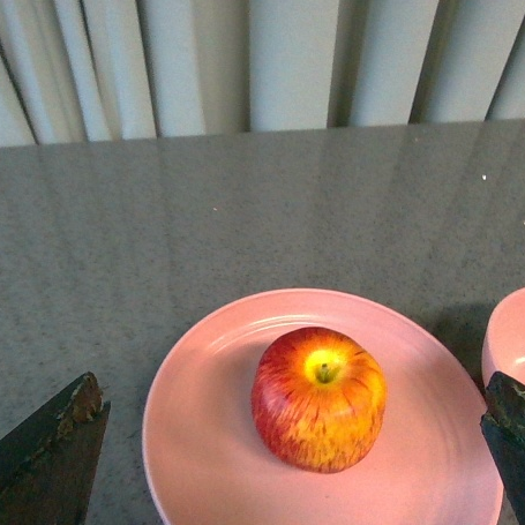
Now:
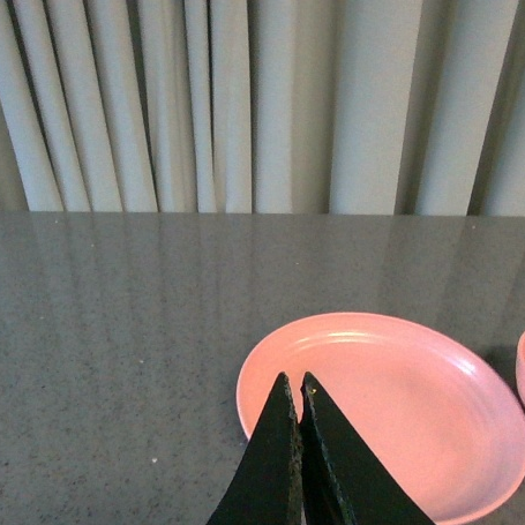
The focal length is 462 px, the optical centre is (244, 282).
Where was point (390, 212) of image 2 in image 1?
[321, 126]
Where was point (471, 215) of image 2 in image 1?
[413, 123]
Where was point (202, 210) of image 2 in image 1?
[93, 138]
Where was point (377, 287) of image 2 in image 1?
[313, 235]
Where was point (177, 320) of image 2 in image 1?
[65, 311]
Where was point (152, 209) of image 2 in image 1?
[28, 142]
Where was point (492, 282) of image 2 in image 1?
[440, 214]
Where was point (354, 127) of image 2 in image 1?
[274, 20]
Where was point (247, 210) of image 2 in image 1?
[150, 134]
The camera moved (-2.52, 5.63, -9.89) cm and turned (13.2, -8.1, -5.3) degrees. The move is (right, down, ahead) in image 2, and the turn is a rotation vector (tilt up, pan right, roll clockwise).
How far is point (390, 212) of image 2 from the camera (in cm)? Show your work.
Match in image 1: (321, 126)
Lens distortion: small
With the camera's turn undone = (321, 126) rotated by (-13.2, 8.1, 5.3) degrees = (394, 245)
Shift in y = 245 - 212 = 33 px
Pixels from centre = 245 - 282 = -37 px
Depth = (focal length × move down - pixels from centre × move ahead) / shift = (462 × 5.63 - (-37) × (-9.89)) / 33 = (2601.06 - 365.93) / 33 = 2235.13 / 33 = 67.7 cm
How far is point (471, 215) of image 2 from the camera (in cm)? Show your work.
Match in image 1: (413, 123)
Lens distortion: small
With the camera's turn undone = (413, 123) rotated by (-13.2, 8.1, 5.3) degrees = (491, 248)
Shift in y = 248 - 215 = 33 px
Pixels from centre = 248 - 282 = -34 px
Depth = (focal length × move down - pixels from centre × move ahead) / shift = (462 × 5.63 - (-34) × (-9.89)) / 33 = (2601.06 - 336.26) / 33 = 2264.8 / 33 = 68.6 cm
